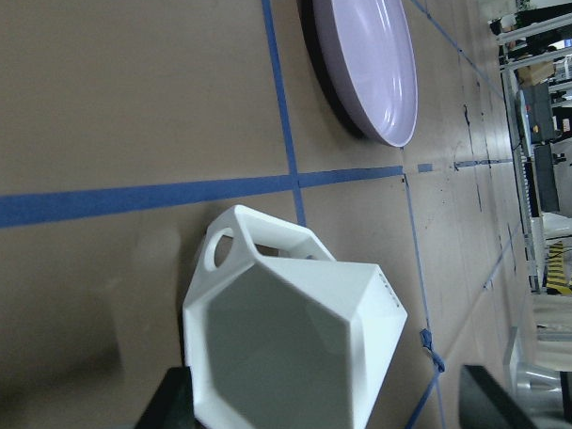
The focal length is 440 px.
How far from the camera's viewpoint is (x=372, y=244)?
0.378m

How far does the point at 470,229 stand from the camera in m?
0.784

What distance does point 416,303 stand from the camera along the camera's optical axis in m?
0.465

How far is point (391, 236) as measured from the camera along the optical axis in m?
0.422

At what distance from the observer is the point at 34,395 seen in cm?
13.5

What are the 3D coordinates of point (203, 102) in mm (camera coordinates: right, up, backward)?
(-41, 56, -216)

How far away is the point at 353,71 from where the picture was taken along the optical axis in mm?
376

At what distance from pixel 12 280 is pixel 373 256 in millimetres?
293

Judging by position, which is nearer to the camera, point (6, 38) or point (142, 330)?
point (6, 38)

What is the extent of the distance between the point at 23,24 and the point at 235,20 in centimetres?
12.7

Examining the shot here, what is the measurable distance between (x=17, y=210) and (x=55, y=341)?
4.4cm

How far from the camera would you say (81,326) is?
150mm

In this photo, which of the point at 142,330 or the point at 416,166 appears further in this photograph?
the point at 416,166

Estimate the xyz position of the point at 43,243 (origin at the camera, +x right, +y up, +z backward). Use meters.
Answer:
(-0.079, -0.009, -0.143)

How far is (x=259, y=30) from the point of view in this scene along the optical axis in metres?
0.266

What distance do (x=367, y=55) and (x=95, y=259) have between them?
0.338 meters

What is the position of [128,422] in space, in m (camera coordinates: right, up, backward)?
(-0.058, -0.076, -0.161)

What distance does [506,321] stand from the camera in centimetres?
104.6

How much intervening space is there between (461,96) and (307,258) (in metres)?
0.747

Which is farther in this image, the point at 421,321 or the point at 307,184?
the point at 421,321

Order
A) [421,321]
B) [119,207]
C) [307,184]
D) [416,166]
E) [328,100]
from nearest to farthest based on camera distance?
[119,207] → [307,184] → [328,100] → [421,321] → [416,166]

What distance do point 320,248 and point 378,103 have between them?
0.226 metres

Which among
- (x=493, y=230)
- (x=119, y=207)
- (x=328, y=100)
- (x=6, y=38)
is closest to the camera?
(x=6, y=38)
